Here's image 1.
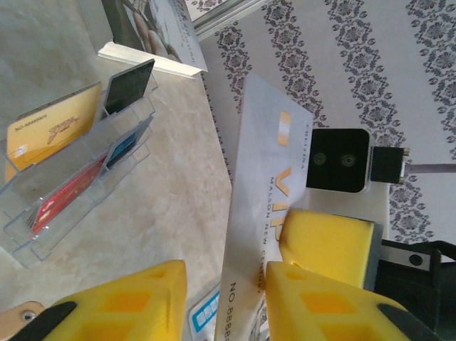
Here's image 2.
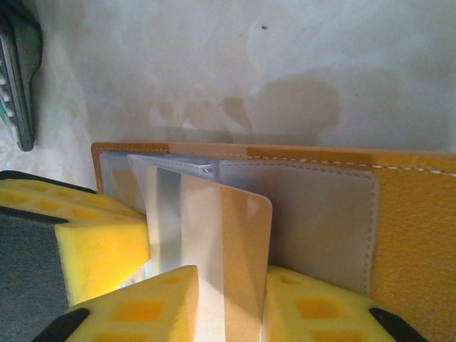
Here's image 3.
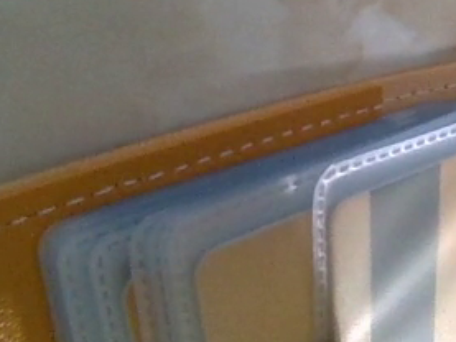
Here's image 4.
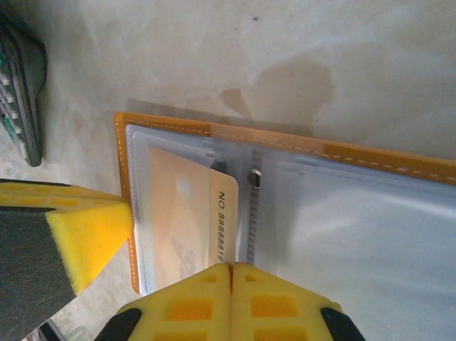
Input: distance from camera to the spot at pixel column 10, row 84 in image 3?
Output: 7.2 centimetres
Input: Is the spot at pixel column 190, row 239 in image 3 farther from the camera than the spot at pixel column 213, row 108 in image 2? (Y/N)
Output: N
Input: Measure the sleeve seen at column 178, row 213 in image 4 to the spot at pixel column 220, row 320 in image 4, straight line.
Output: 6.6 centimetres
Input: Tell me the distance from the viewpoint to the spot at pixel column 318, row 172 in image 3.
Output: 8.1 centimetres
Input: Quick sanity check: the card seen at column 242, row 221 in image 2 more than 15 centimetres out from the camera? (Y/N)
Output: N
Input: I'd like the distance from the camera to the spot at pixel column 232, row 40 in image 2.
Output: 8.8 centimetres
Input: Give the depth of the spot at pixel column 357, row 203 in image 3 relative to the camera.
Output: 8.5 centimetres
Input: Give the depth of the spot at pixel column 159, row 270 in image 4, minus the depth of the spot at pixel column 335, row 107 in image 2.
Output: 7.1 centimetres
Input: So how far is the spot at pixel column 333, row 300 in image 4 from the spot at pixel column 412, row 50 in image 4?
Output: 7.2 centimetres
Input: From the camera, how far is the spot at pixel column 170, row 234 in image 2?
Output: 10.6 centimetres
